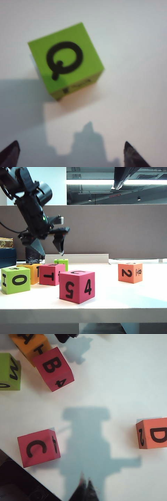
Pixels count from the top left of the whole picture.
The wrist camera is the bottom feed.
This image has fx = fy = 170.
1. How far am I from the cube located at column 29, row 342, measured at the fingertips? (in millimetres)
Around 294 mm to the cube located at column 29, row 342.
